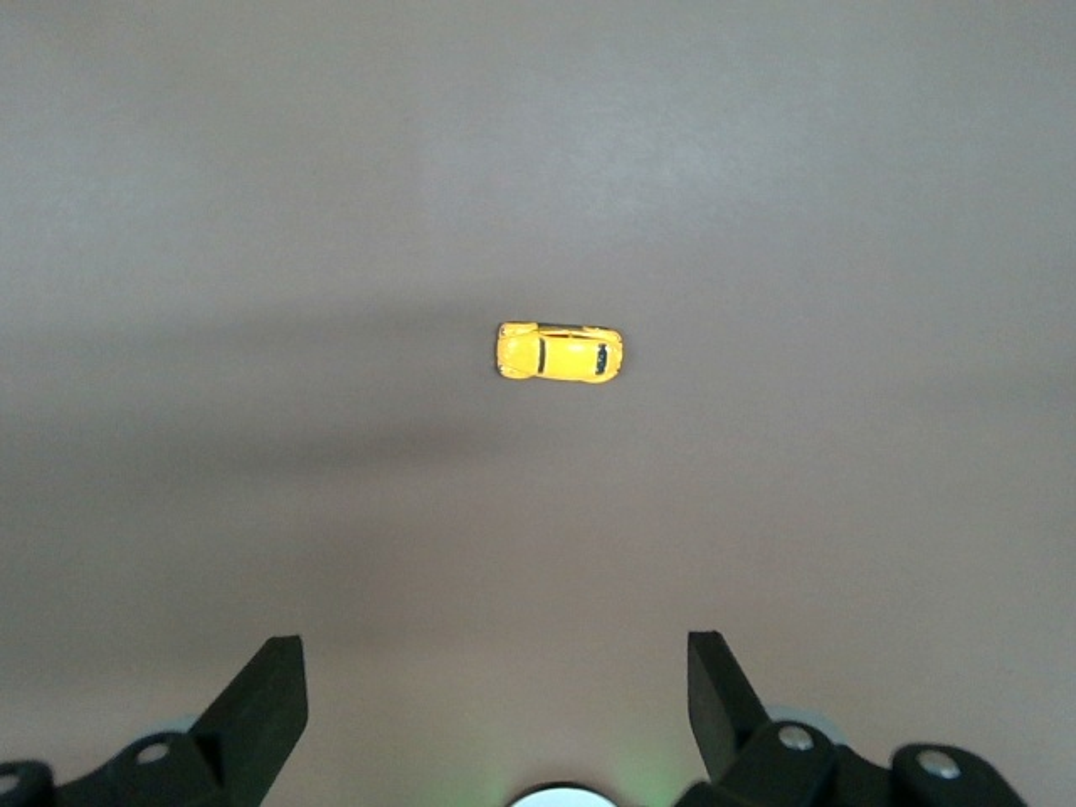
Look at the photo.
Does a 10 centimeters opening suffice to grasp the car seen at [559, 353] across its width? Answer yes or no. Yes.
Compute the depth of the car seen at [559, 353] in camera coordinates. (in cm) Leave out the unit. 54.1
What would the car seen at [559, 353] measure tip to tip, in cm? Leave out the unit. 10.8
